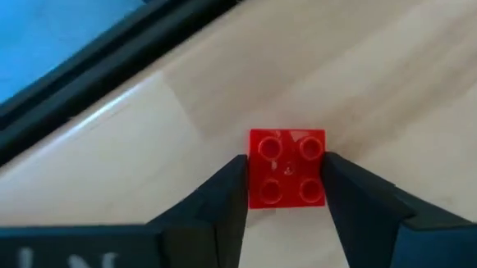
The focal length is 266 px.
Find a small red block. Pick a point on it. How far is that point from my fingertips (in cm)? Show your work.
Where the fingertips would meet: at (287, 170), depth ≈ 10.9 cm
Small red block: at (286, 167), depth ≈ 10.3 cm
Ahead = object depth - fingertip depth = 10.3 - 10.9 = -0.6 cm
Right of the fingertips ≈ -0.1 cm
Down from the fingertips ≈ -0.2 cm
Distance = √(ahead² + right² + down²) = √((-0.6)² + (-0.1)² + (-0.2)²) = 0.6 cm
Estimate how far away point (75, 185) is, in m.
0.131
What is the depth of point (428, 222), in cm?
5.7
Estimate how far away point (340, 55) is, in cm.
11.6
